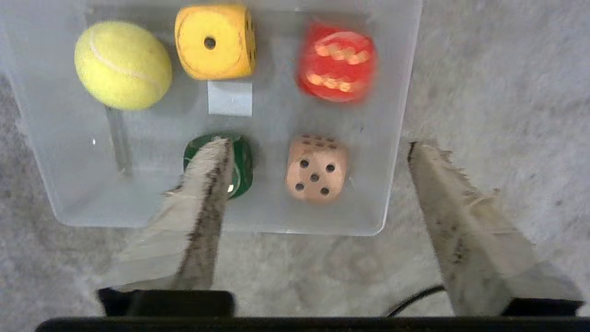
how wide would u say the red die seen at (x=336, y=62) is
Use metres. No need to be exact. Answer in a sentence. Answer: From the image, the width of the red die seen at (x=336, y=62) is estimated at 0.06 m.
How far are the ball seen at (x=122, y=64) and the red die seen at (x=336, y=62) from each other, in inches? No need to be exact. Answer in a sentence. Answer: In the real scene, the ball seen at (x=122, y=64) and the red die seen at (x=336, y=62) are separated by 6 in, point to point.
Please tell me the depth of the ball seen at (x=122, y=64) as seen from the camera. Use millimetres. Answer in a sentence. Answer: The estimated depth of the ball seen at (x=122, y=64) from the camera is 220 mm.
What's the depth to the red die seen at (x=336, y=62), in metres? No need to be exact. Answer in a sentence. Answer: Along the camera's viewing axis, the red die seen at (x=336, y=62) is 0.22 m out.
